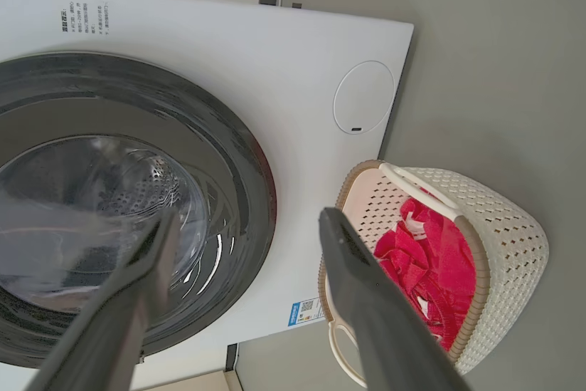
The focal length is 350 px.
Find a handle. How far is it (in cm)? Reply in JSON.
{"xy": [446, 207], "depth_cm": 32.9}
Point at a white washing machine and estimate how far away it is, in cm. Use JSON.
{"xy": [22, 111], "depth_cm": 34.5}
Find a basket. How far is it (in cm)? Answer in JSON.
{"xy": [503, 232], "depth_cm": 33.5}
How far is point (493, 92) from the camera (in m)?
0.408
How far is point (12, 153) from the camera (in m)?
0.366
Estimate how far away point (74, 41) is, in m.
0.363
